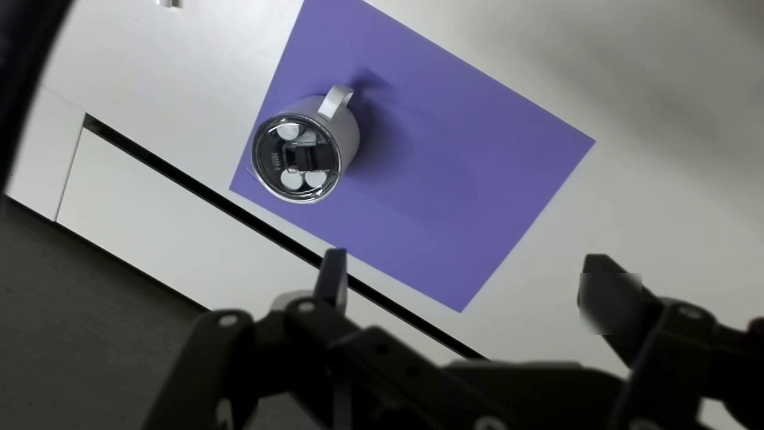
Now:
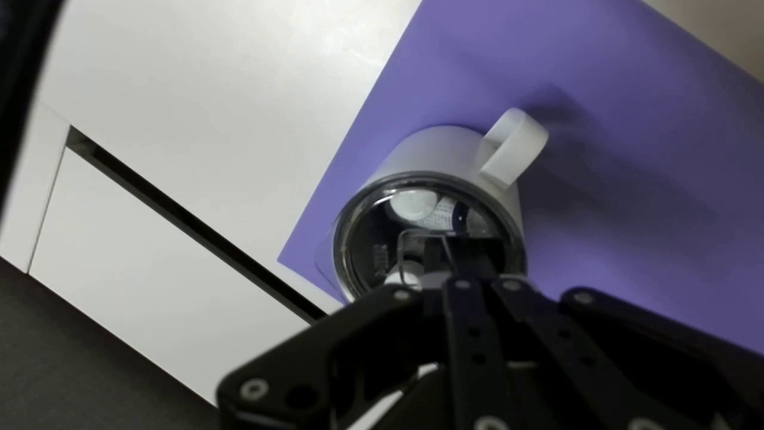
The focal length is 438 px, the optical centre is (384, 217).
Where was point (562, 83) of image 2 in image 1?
[373, 67]
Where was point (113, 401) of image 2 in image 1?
[126, 300]
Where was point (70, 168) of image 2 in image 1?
[86, 143]
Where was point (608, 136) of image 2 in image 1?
[401, 94]
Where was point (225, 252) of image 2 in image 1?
[195, 189]
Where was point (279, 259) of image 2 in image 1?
[231, 188]
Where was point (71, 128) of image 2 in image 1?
[86, 114]
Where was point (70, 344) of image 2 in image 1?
[91, 267]
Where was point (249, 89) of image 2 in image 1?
[201, 82]
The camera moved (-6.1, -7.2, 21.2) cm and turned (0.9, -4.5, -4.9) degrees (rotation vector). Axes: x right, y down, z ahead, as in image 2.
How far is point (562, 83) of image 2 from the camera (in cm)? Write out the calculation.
Same point in image 1: (373, 67)
Lens distortion: small
Without the rotation = (373, 67) rotated by (-0.9, 4.5, 4.9) degrees = (420, 75)
Shift in x = 420 − 562 = -142 px
Pixels from centre = 420 − 384 = 36 px
Depth = (focal length × move right − pixels from centre × move ahead) / shift = (438 × (-6.1) − 36 × 21.2) / (-142) = (-2671.8 − 763.2) / (-142) = -3435 / (-142) = 24.2 cm
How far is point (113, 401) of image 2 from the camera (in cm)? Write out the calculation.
Same point in image 1: (126, 300)
Lens distortion: small
Without the rotation = (126, 300) rotated by (-0.9, 4.5, 4.9) degrees = (164, 283)
Shift in y = 283 − 401 = -118 px
Pixels from centre = 283 − 217 = 66 px
Depth = (focal length × move down − pixels from centre × move ahead) / shift = (438 × (-7.2) − 66 × 21.2) / (-118) = (-3153.6 − 1399.2) / (-118) = -4552.8 / (-118) = 38.6 cm
